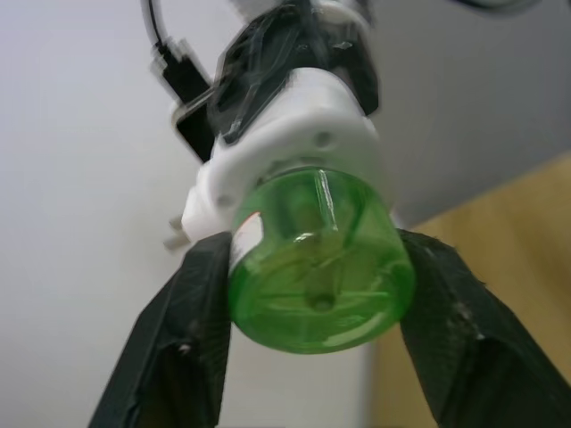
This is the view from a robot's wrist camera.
* **the green liquid bottle width (real):** 38 mm
* **depth to the green liquid bottle:** 77 mm
